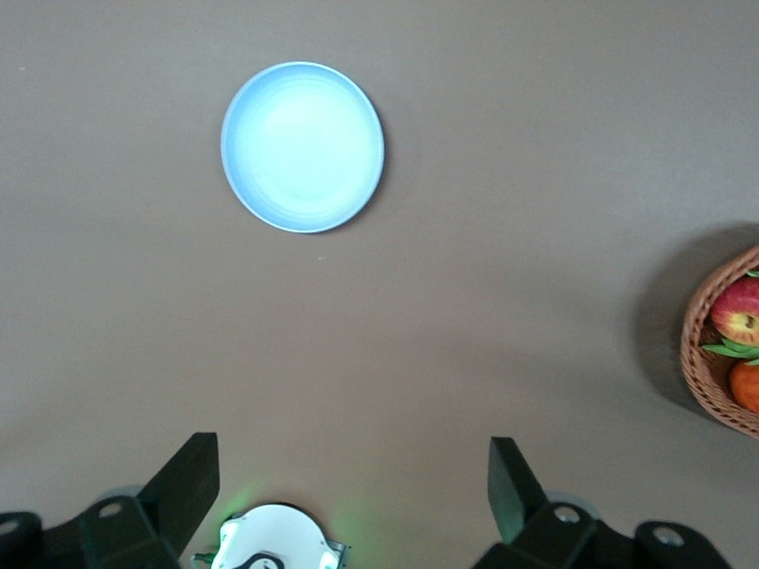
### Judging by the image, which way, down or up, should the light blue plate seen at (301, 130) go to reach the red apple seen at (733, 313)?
down

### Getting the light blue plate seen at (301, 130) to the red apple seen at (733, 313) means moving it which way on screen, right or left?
right

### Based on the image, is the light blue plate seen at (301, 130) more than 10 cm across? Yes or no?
yes

